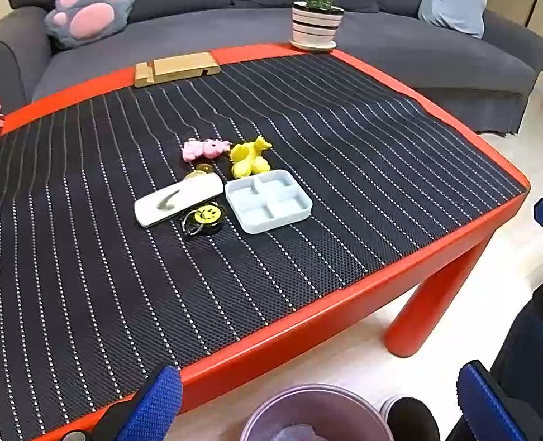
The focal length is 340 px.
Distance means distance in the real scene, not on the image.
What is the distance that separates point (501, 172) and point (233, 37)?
684mm

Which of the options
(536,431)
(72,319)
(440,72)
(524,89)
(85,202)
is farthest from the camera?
(524,89)

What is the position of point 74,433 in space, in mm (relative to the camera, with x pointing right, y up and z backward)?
(-54, -51, -65)

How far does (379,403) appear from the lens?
1.935ft

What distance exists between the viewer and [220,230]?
0.852ft

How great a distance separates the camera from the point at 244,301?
21.4cm

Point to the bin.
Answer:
(254, 431)

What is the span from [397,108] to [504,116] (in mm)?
1409

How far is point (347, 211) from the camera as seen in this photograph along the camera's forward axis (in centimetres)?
28.1

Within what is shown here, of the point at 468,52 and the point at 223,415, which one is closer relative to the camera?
the point at 223,415

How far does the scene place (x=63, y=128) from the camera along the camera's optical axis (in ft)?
1.239

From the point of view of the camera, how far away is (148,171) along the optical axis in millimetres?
308

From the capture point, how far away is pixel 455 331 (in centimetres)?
70.5

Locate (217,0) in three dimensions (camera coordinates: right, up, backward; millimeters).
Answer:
(-226, 819, -1075)

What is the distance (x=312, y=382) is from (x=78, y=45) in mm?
1093

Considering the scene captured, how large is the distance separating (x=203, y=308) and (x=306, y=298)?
6.7 cm

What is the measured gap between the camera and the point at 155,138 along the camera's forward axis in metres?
0.339

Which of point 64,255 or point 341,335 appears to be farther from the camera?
point 341,335
